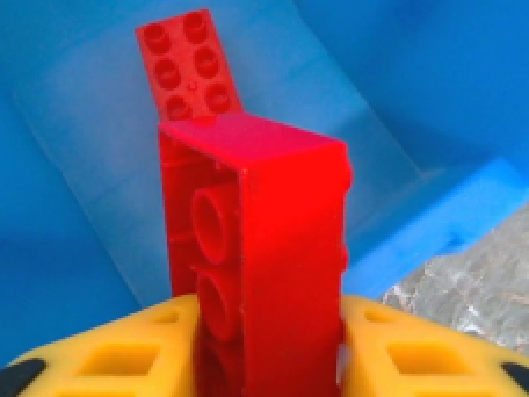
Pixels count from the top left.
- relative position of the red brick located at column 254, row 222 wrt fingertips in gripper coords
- Move 0.002 meters left, 0.037 meters up and 0.019 meters back.
